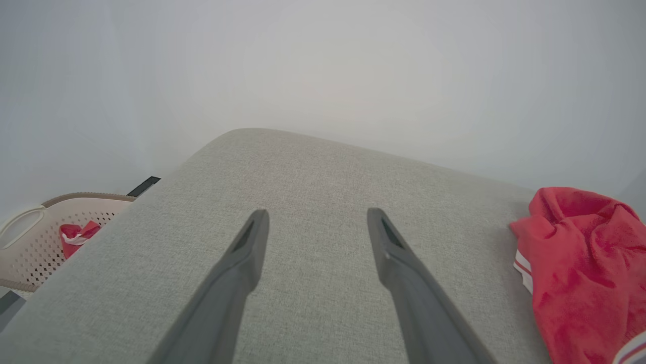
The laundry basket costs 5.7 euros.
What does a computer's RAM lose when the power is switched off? It loses the data it was temporarily holding.
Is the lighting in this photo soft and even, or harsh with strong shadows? Soft and even
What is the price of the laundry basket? The laundry basket costs 5.7 euros.
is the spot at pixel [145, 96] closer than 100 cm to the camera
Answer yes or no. yes
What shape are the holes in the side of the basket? Small and round
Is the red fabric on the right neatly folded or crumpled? It is crumpled in a loose heap.
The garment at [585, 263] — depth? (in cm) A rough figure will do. approximately 21 cm
